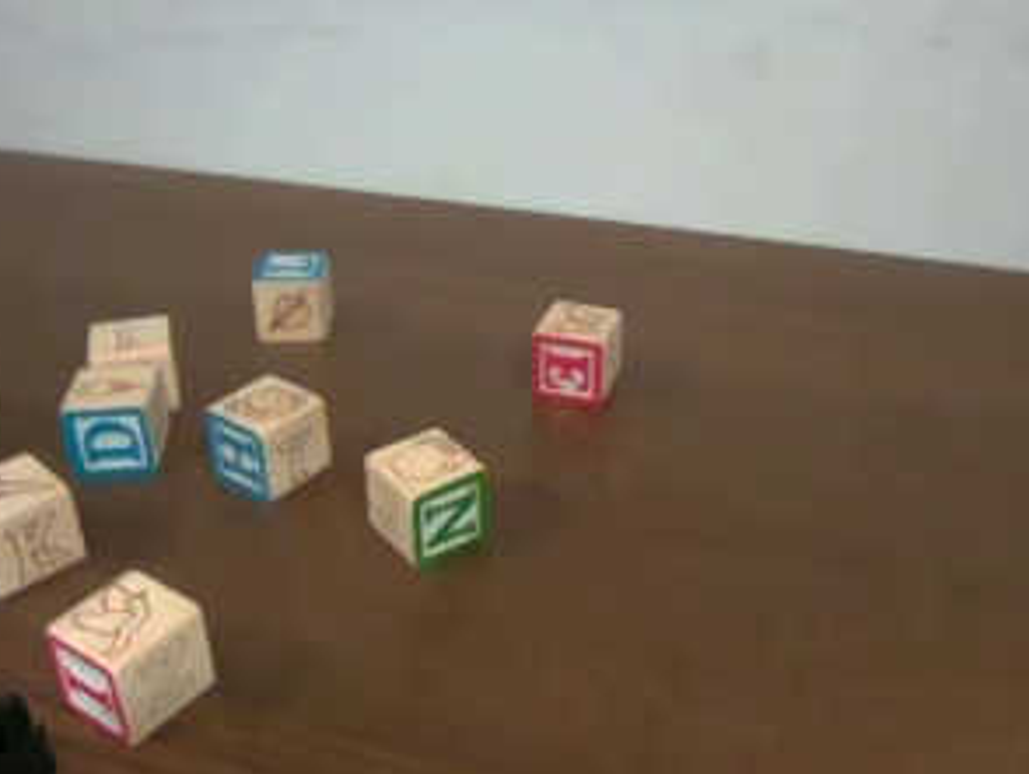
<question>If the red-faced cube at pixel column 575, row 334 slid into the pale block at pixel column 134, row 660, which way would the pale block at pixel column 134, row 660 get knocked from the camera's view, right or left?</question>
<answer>left</answer>
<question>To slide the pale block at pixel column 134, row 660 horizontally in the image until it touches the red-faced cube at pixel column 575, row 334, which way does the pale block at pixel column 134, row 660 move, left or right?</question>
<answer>right</answer>
